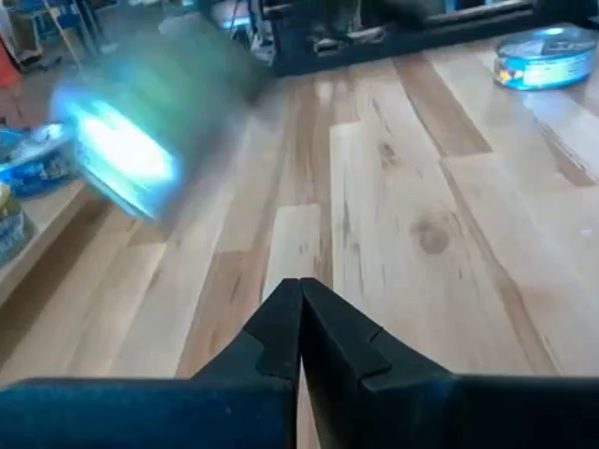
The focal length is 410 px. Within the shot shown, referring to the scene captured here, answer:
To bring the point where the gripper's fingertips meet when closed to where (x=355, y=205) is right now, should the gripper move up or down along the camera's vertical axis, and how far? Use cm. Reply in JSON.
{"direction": "up", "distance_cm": 3.5}

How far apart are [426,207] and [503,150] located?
98mm

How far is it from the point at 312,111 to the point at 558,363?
1.205 ft

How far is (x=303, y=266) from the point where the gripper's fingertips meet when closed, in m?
0.160

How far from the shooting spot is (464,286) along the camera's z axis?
23.3 cm

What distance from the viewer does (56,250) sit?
340mm

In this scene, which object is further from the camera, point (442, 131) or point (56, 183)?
point (442, 131)

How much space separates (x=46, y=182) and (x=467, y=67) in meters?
0.473

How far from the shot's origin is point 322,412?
0.080 metres

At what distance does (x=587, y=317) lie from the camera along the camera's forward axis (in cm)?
20.6

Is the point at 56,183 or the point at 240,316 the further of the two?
the point at 56,183

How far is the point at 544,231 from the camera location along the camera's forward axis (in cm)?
25.7

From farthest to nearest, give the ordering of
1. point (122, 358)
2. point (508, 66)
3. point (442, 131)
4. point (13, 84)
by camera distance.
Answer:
1. point (13, 84)
2. point (508, 66)
3. point (442, 131)
4. point (122, 358)

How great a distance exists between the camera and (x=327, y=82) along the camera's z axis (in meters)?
0.555

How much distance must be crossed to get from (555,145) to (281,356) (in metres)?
0.344

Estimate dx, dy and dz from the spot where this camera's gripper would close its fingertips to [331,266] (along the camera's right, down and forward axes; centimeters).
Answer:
(1.9, 0.7, 15.5)

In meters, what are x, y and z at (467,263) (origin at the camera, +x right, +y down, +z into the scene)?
(0.098, 0.023, 0.247)

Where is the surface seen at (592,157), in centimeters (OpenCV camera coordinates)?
(21.1, -4.8, 30.9)

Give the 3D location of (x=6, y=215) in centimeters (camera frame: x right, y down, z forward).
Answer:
(-20.0, -0.6, 25.8)

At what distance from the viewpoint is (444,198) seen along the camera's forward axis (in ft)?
0.990

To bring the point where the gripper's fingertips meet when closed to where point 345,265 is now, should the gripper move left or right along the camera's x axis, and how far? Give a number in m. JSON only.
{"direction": "right", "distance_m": 0.028}

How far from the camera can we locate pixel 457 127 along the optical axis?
38.4 centimetres

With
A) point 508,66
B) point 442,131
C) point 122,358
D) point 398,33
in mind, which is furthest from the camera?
point 398,33

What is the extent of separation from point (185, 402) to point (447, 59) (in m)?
0.586

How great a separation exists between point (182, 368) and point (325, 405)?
0.535 feet

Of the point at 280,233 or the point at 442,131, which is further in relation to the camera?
the point at 442,131

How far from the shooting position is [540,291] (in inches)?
8.77
